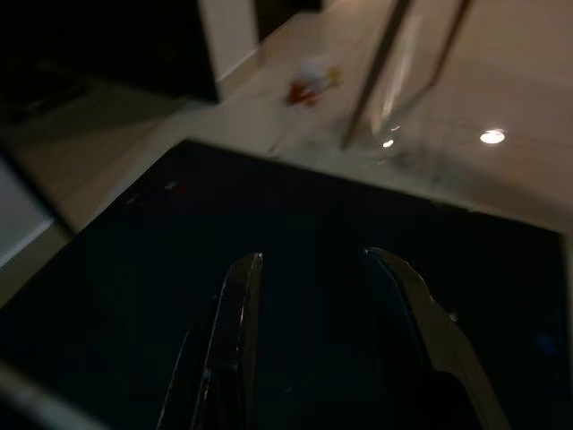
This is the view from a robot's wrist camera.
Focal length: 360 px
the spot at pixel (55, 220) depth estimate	97.0 centimetres
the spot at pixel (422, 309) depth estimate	7.7 centimetres
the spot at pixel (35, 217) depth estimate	93.9 centimetres
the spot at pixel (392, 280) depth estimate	8.7 centimetres
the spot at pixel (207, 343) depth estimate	7.2 centimetres
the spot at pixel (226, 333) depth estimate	7.3 centimetres
